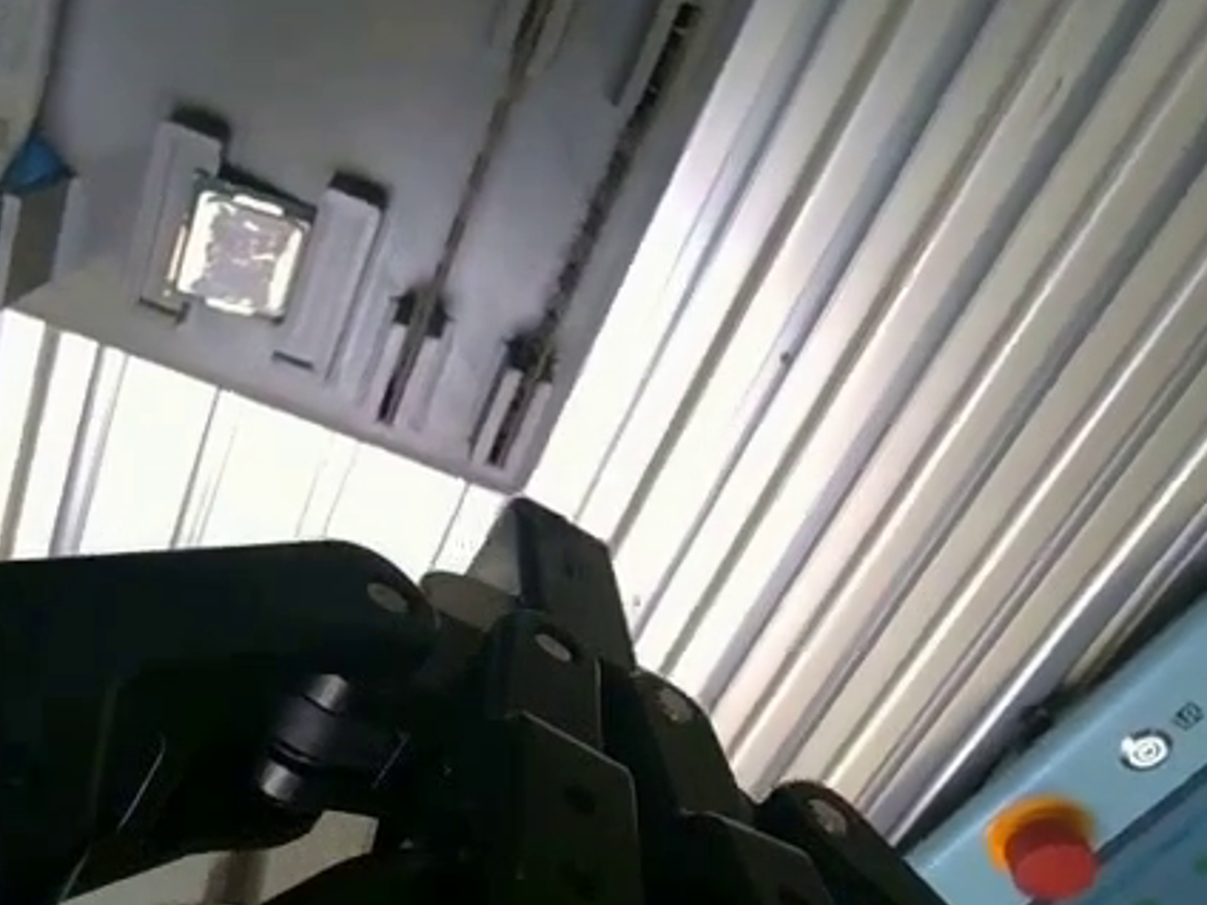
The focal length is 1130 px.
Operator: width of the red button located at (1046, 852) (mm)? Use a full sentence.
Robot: The breadth of the red button located at (1046, 852) is about 34 mm.
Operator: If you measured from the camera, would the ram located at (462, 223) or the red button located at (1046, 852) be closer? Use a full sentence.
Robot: In this photo, of the ram located at (462, 223) and the red button located at (1046, 852), the one closer to the camera is the ram.
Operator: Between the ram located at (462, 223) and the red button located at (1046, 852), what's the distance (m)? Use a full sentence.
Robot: Between the ram located at (462, 223) and the red button located at (1046, 852), the distance is 0.286 m.
